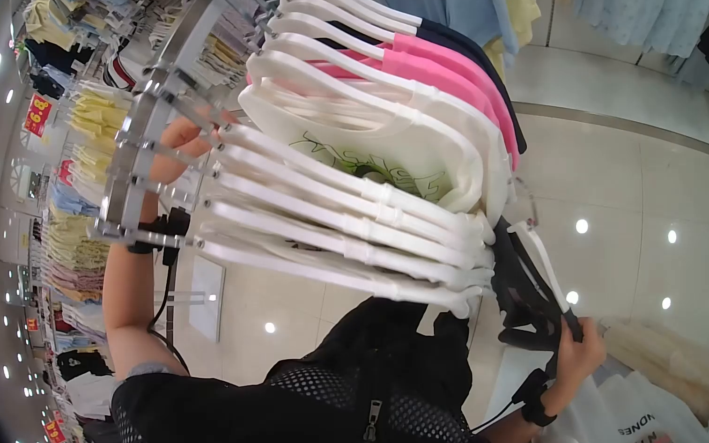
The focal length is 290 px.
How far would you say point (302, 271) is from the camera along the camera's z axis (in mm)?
246

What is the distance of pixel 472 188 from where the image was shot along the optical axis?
0.343 m

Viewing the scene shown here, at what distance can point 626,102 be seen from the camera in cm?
105.5

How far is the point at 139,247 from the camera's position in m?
0.258

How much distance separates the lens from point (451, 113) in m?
0.258

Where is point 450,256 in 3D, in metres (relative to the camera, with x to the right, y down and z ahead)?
(0.093, 0.034, 0.267)

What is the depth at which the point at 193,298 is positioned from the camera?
2111 millimetres

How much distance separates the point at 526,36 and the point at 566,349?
46.3 centimetres

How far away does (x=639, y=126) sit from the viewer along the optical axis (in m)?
1.112

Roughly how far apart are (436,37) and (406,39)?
0.122ft

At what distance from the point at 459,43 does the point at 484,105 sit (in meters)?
0.080

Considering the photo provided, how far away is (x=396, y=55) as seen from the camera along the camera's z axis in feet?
0.848

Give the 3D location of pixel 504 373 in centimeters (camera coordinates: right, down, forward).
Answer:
(67.1, 72.2, 106.5)

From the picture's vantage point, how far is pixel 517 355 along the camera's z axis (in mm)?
1025

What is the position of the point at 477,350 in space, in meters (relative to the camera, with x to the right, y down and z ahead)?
(0.580, 0.639, 1.205)
